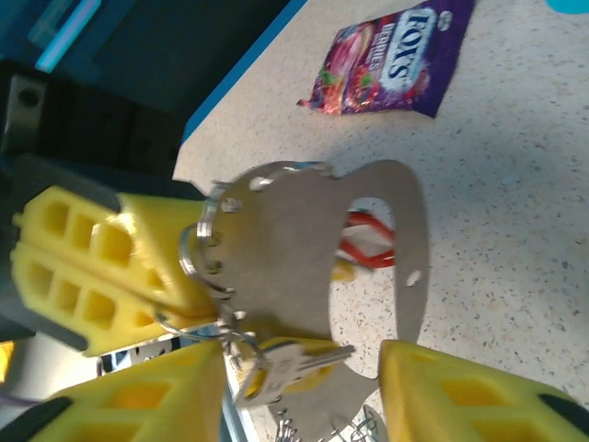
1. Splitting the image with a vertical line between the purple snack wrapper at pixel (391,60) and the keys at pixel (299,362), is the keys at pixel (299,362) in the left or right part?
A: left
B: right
A
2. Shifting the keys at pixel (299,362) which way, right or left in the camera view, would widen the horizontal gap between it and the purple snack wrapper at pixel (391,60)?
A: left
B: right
A
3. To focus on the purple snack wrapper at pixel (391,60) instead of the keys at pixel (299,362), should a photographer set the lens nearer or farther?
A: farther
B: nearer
A
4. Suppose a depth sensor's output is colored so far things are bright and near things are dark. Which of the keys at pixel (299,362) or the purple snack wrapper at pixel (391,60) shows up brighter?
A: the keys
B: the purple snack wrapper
B
